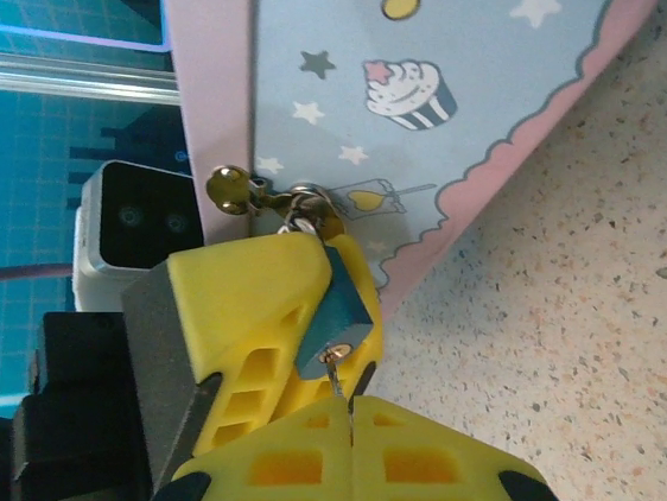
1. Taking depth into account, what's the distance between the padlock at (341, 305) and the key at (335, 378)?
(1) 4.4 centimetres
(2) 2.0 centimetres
(2) 2.0 centimetres
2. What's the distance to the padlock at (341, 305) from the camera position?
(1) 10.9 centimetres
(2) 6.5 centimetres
(1) 10.9 centimetres
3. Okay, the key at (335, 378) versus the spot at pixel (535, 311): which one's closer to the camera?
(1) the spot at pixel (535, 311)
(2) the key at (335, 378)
(2) the key at (335, 378)
